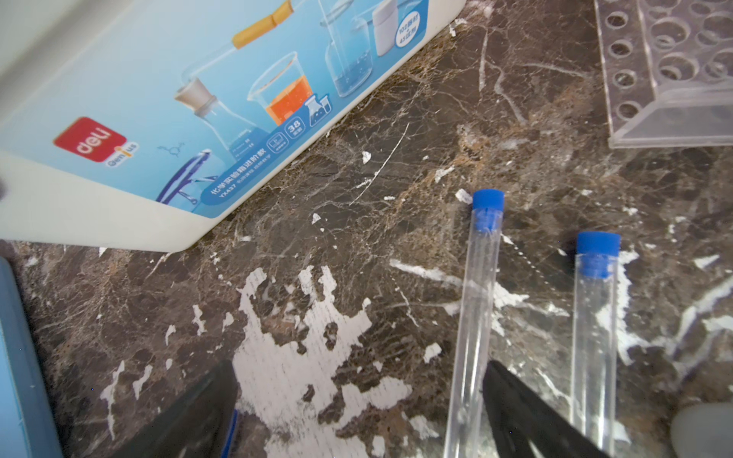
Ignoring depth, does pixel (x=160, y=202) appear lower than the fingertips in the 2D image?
No.
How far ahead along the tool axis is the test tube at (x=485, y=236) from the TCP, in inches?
Approximately 2.5 inches.
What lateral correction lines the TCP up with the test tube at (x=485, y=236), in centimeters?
7.2 centimeters to the right, roughly.
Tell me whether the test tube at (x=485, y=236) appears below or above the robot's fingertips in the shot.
In the shot, the test tube at (x=485, y=236) is above the robot's fingertips.
